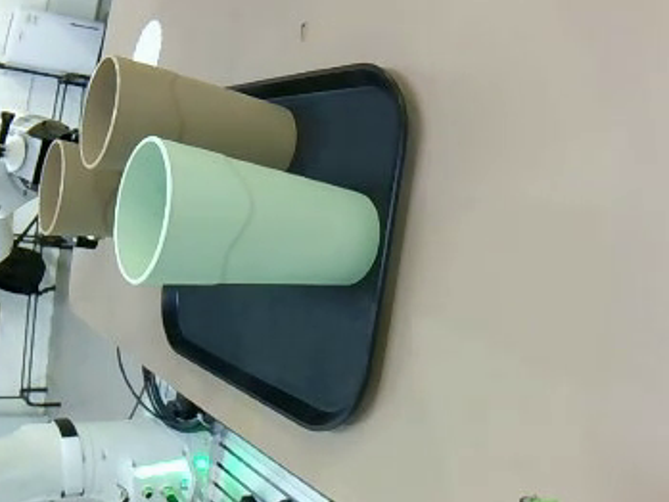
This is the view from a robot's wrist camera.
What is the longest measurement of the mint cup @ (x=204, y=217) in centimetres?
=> about 17.0 cm
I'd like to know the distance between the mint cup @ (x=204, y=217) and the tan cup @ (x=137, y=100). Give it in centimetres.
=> about 14.2 cm
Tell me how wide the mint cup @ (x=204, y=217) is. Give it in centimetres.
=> about 7.1 cm
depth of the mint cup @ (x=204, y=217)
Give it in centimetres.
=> about 37.7 cm
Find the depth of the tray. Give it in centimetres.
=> about 54.5 cm
